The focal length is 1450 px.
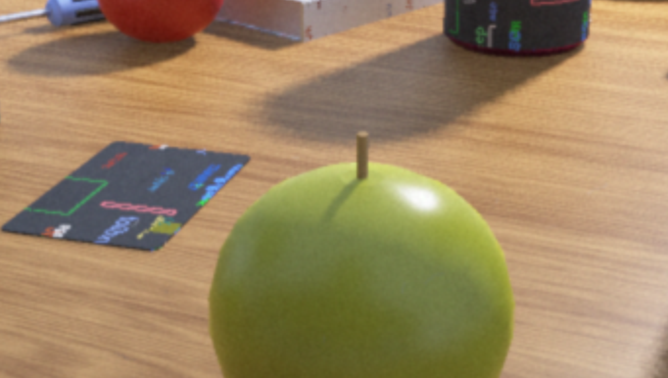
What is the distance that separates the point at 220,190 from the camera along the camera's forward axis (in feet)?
1.590

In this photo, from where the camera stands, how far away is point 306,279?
0.985 feet

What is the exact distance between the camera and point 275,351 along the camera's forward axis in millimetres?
303

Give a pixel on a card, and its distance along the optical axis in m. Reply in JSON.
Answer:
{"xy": [130, 196], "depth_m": 0.477}

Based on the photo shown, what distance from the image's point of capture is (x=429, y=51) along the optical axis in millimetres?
641

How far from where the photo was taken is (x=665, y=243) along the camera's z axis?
446 millimetres
